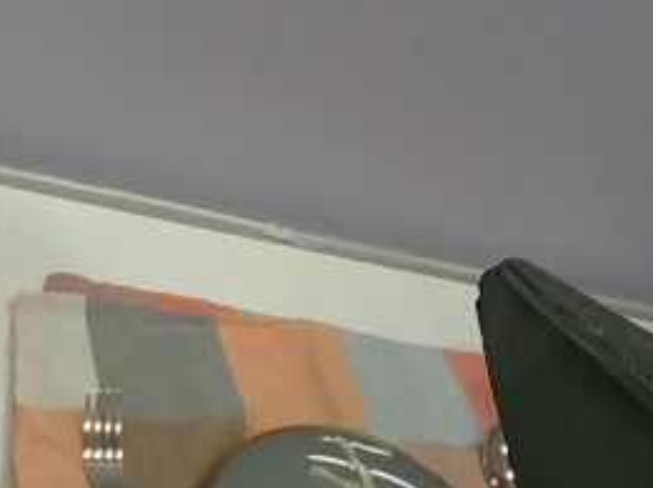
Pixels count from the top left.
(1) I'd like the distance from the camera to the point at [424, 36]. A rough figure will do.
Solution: About 0.78 metres
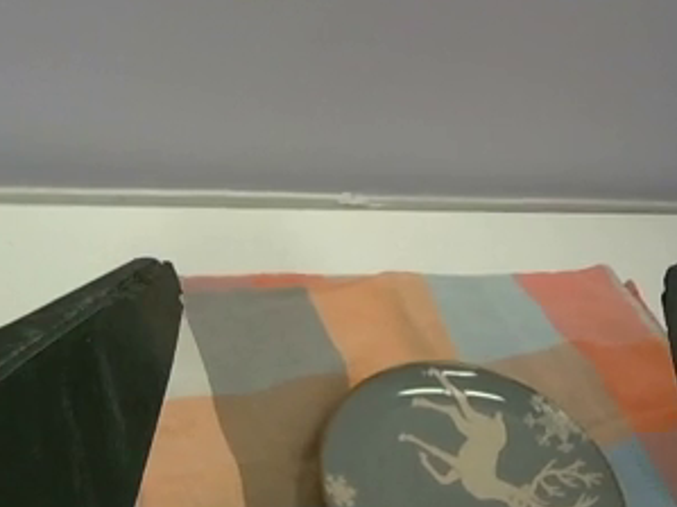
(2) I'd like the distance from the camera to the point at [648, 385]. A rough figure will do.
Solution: About 0.72 metres
